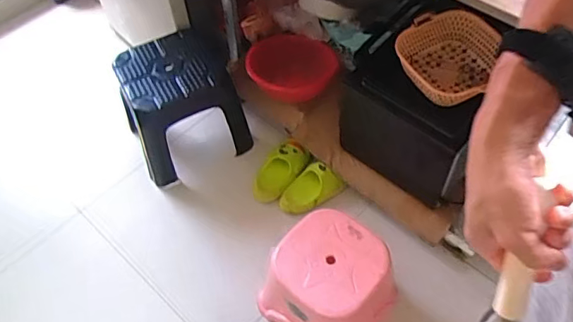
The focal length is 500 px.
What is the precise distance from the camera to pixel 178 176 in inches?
58.07

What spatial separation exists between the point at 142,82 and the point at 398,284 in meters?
0.840

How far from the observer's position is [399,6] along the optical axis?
4.523ft

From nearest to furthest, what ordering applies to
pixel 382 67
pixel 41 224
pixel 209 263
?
pixel 382 67, pixel 209 263, pixel 41 224

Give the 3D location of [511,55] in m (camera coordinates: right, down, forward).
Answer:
(0.168, -0.079, 0.374)

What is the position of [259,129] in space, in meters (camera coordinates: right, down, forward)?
(-0.084, -0.097, 1.549)

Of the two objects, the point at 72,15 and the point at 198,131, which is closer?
the point at 198,131

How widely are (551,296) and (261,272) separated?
891mm

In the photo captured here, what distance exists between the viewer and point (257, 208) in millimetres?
1447

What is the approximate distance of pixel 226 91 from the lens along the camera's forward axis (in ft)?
4.491

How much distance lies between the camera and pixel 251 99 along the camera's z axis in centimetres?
149.3

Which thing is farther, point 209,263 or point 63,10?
point 63,10

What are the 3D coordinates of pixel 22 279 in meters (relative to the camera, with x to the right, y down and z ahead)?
(-0.682, 0.307, 1.289)

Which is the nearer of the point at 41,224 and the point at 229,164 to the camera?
the point at 229,164

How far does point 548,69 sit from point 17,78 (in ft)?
6.664

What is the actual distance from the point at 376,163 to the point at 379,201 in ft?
0.446

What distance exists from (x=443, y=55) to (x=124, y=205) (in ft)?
3.110

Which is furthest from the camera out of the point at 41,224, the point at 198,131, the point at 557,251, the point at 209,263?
the point at 41,224

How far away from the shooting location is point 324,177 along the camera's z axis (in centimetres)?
136.7

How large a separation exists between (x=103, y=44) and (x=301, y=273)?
1.414 m

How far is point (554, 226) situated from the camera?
38.7 centimetres

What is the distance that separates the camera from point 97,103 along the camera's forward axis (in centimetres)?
201.8

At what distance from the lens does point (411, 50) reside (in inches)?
45.49
